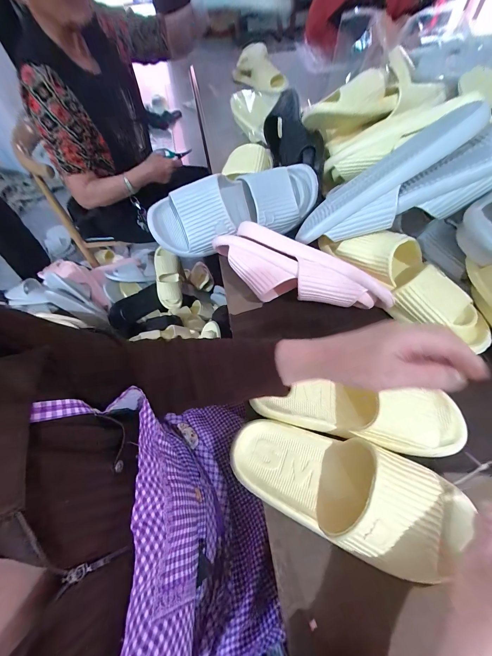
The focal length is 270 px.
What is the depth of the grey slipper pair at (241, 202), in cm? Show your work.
Edge pixels: (150, 232), (318, 184)
Physical size ≈ 31.8 cm
Apparent size = sqrt((318 - 150)^2 + (232 - 184)^2) = 175 px
Depth = focal length * physical size / apparent size = 270 * 31.8 / 175 = 49.1 cm
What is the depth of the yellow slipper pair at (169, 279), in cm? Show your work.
Edge pixels: (166, 250), (172, 311)
Physical size ≈ 27.9 cm
Apparent size = sqrt((172 - 166)^2 + (311 - 250)^2) = 61 px
Depth = focal length * physical size / apparent size = 270 * 27.9 / 61 = 123.5 cm
